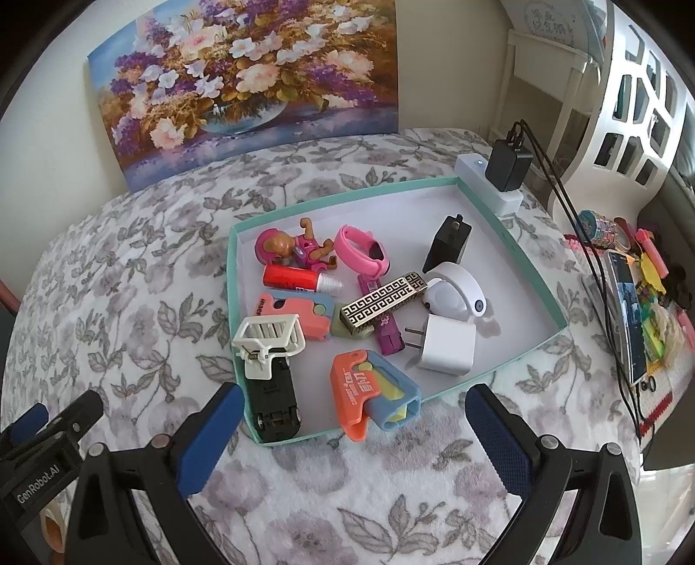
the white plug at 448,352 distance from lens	7.6 in
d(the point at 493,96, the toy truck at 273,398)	27.5 in
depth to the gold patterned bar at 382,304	8.4 in
